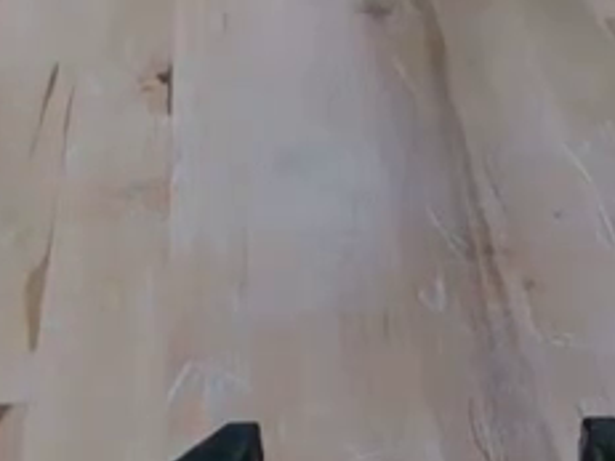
What depth does the camera see the spot at pixel (x=552, y=379) at, in inches? Return JSON.

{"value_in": 11.6}

Which object has the greater depth, the spot at pixel (x=568, y=430) or the spot at pixel (x=600, y=259)? Return JSON.

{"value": "spot at pixel (x=600, y=259)"}

distance camera the spot at pixel (x=262, y=118)
(in inches) Return JSON.

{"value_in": 15.6}

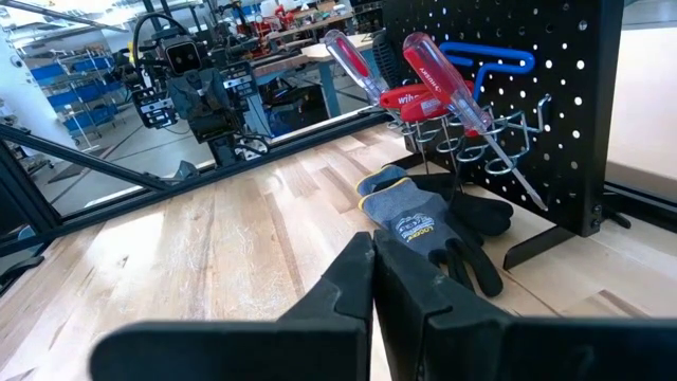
What depth does the camera see the spot at pixel (x=306, y=20) at, in inches? Return JSON.

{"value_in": 161.9}

Which object has the greater depth, the spot at pixel (x=349, y=279) or the spot at pixel (x=28, y=38)? Return JSON.

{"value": "spot at pixel (x=28, y=38)"}

distance camera the spot at pixel (x=99, y=240)
(in inches) Return JSON.

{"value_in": 23.6}

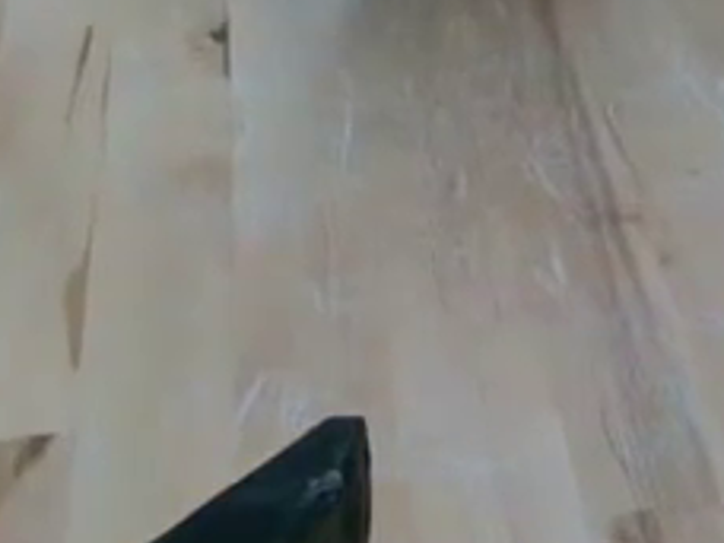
What depth does the camera see the spot at pixel (x=14, y=198) at, in inches? Return JSON.

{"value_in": 14.0}

Which object has the greater depth, the spot at pixel (x=658, y=512) or the spot at pixel (x=176, y=106)? Return JSON.

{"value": "spot at pixel (x=176, y=106)"}

distance camera the spot at pixel (x=652, y=147)
(in inches) Return JSON.

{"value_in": 14.0}

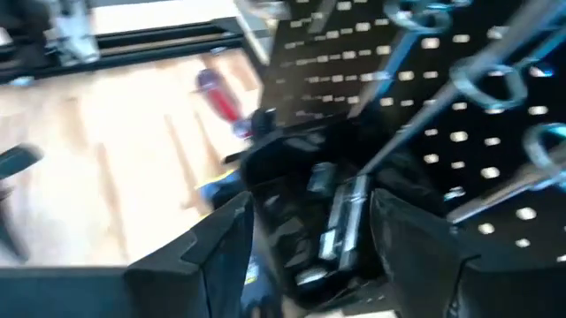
What depth does the camera see the spot at pixel (x=209, y=118) at, in inches? Return JSON.

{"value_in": 20.4}

Which object has the greater depth, the spot at pixel (x=471, y=103) or the spot at pixel (x=390, y=248)? Return JSON.

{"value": "spot at pixel (x=471, y=103)"}

distance camera the spot at pixel (x=68, y=140)
(in inches) Return JSON.

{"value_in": 17.6}

